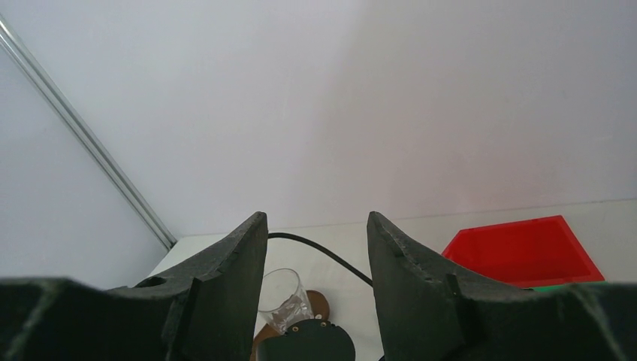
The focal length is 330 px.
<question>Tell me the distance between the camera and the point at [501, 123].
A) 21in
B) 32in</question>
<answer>A</answer>
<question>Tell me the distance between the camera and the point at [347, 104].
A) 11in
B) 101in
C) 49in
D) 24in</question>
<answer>D</answer>
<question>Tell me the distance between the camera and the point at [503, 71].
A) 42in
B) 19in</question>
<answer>B</answer>
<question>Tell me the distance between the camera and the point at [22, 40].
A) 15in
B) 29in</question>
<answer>B</answer>
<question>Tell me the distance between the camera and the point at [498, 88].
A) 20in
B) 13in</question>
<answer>A</answer>
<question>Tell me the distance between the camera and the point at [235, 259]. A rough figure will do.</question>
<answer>4in</answer>
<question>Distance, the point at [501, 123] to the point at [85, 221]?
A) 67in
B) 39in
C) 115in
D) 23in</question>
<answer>B</answer>
